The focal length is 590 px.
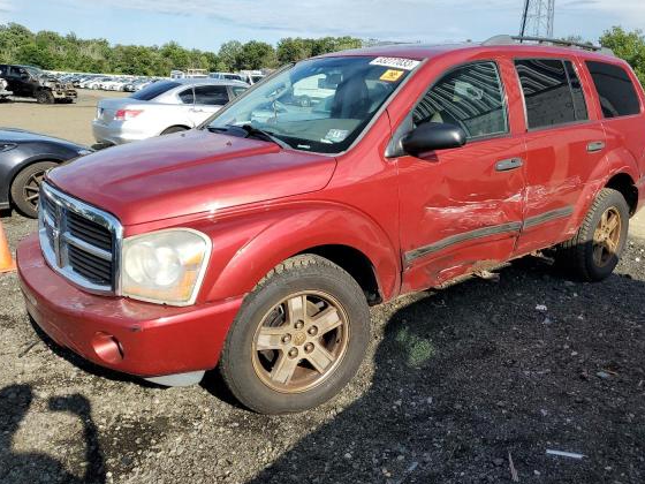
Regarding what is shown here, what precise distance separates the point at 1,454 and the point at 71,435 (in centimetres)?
31

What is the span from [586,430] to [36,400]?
292cm

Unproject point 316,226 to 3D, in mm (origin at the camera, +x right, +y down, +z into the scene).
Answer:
(-32, -78, 2923)

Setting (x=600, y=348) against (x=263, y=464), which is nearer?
(x=263, y=464)

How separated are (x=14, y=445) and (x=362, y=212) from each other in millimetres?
2052

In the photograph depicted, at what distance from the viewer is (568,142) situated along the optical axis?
14.1ft

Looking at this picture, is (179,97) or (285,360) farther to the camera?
(179,97)

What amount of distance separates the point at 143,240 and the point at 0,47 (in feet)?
278

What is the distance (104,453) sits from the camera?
9.13 ft

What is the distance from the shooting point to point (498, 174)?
12.4 feet

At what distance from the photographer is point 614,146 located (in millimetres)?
4754

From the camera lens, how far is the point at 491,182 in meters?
3.76

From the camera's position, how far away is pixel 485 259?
13.1 ft

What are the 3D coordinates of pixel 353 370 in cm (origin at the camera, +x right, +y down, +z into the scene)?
(17, 71, 327)

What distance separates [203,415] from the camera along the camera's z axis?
3.12 m

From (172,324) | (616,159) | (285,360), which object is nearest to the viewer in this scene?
(172,324)

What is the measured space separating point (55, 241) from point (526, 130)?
10.0ft

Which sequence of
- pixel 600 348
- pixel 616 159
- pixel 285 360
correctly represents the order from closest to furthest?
pixel 285 360
pixel 600 348
pixel 616 159

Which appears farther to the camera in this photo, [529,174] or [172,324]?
[529,174]

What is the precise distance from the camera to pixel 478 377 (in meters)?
3.54

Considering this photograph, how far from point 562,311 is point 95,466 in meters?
3.49

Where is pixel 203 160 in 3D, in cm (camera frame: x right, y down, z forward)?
(-63, -43, 308)

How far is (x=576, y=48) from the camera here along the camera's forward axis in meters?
4.91
